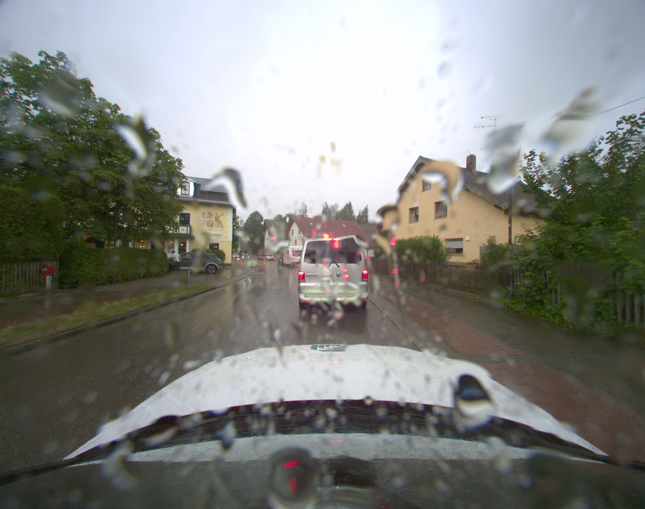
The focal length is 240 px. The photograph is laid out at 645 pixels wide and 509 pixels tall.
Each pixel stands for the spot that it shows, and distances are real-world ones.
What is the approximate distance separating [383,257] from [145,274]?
572 inches

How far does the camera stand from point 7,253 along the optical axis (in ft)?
23.1

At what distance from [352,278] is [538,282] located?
4.06 meters

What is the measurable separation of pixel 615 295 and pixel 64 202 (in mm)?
14898

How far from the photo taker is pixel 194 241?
24981 mm

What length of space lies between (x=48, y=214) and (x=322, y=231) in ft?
139

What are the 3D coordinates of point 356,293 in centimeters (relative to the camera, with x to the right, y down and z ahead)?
(73, 100, 606)

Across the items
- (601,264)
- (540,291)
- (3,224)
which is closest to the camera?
(601,264)

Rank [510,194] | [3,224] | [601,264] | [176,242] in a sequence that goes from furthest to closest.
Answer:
[176,242] → [3,224] → [510,194] → [601,264]

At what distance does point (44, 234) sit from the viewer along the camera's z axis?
7.92 meters

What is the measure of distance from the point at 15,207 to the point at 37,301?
2.80 meters

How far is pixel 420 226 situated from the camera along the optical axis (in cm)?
1859

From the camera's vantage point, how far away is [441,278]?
955 cm

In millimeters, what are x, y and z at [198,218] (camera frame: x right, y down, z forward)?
(-13361, -3603, 25125)

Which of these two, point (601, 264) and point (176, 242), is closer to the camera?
point (601, 264)

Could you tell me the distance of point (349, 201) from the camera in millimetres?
6054

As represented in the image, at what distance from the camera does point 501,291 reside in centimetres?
643

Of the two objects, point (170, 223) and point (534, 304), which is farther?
point (170, 223)

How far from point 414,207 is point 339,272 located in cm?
1531

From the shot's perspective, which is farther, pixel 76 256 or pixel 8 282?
pixel 76 256

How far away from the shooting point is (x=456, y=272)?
862cm

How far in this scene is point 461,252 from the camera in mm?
15548

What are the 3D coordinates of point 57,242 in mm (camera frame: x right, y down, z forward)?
(-9417, -358, 8429)
